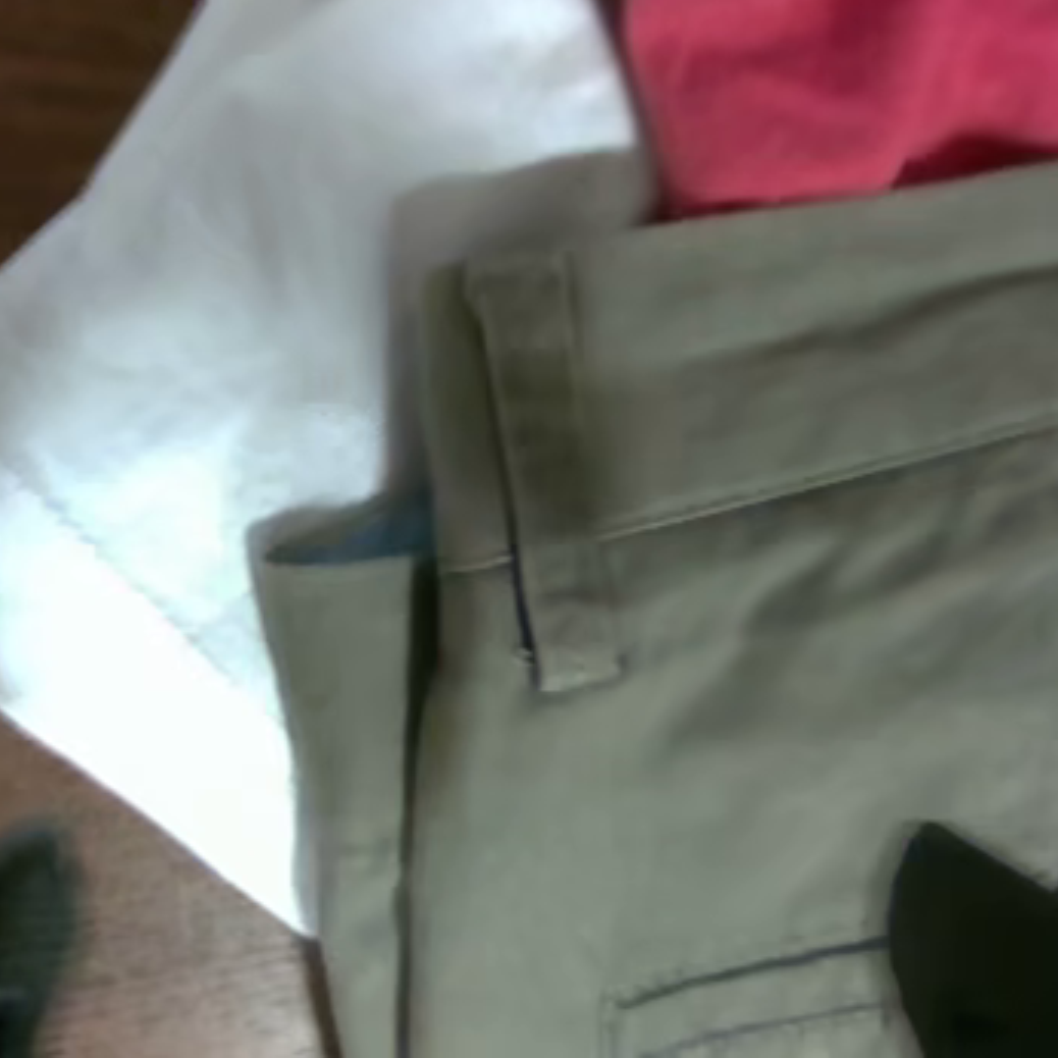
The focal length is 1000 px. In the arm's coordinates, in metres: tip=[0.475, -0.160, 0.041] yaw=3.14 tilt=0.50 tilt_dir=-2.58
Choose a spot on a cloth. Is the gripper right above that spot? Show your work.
Cloth: pixel (380, 126)
Where the gripper would land: (342, 712)
Offset right in the picture ≈ 0.005 m
Offset up in the picture ≈ 0.074 m
Picture right, in the arm's axes = (cos(yaw), sin(yaw)) = (cos(3.14), sin(3.14)) = (-1.000, 0.002)
Picture up, in the arm's axes = (-sin(yaw), cos(yaw)) = (-0.002, -1.000)
Move = offset right · picture right + offset up · picture up = 0.005 · (-1.000, 0.002) + 0.074 · (-0.002, -1.000) = (-0.005, -0.074) m
Target = tip + move = (0.475, -0.160) + (-0.005, -0.074) = (0.470, -0.234) m
Length of the move = √((-0.005)² + (-0.074)²) = 0.074 m
Lined up (within 0.02 m)? 0.074 ≥ 0.02, so no
